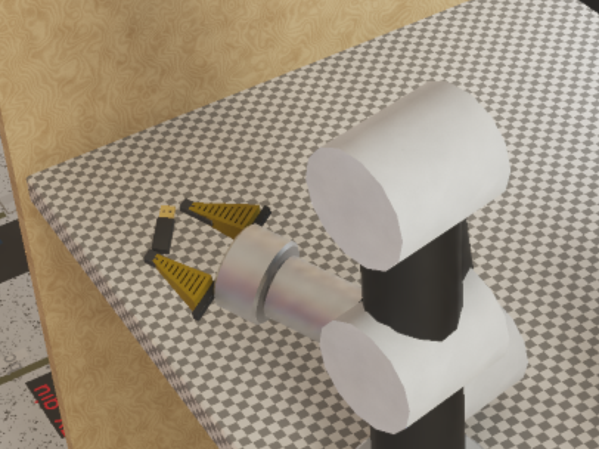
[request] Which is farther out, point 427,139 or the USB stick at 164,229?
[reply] USB stick at 164,229
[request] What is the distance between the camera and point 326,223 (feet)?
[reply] 3.6
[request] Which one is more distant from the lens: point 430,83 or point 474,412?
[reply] point 474,412
